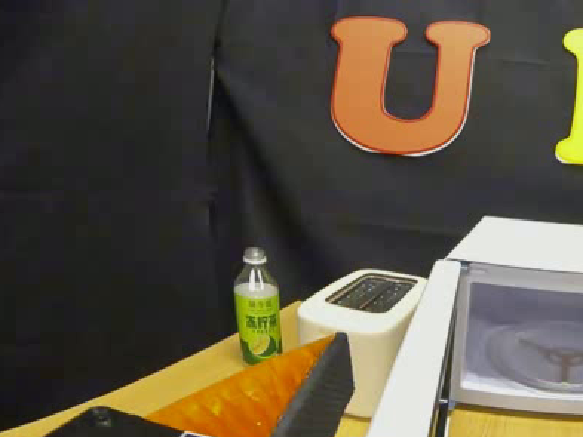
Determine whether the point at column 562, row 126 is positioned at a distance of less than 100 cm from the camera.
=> Yep
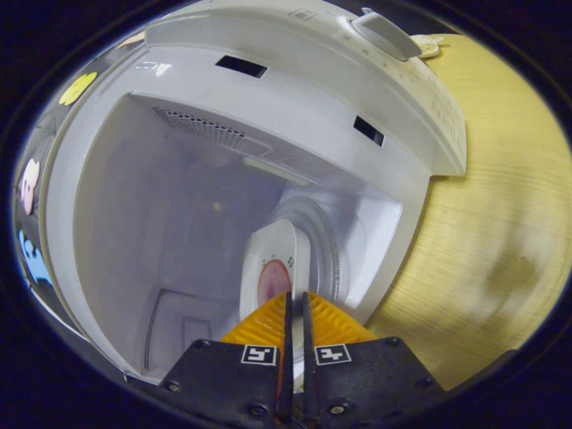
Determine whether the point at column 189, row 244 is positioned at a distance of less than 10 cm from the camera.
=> Nope
